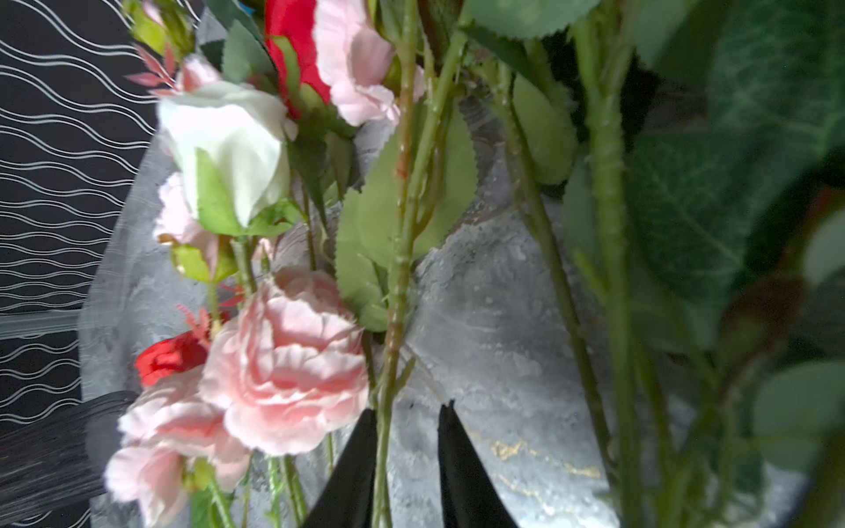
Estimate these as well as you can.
Q: Need to know: does aligning with the pink bloom seen at (286, 367) require a leftward move of the jaws?
A: No
B: Yes
A: B
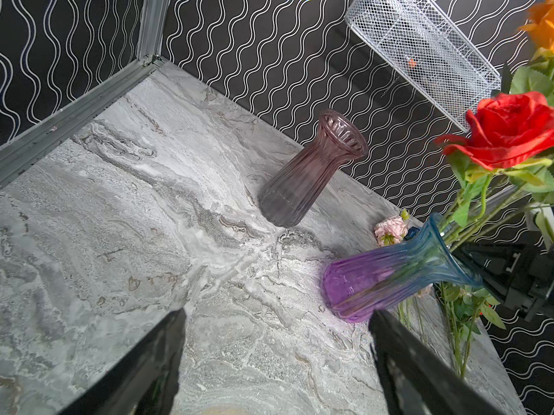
Q: Need to know: does aligning with the red rose require a leftward move of the jaws?
A: Yes
B: No
A: B
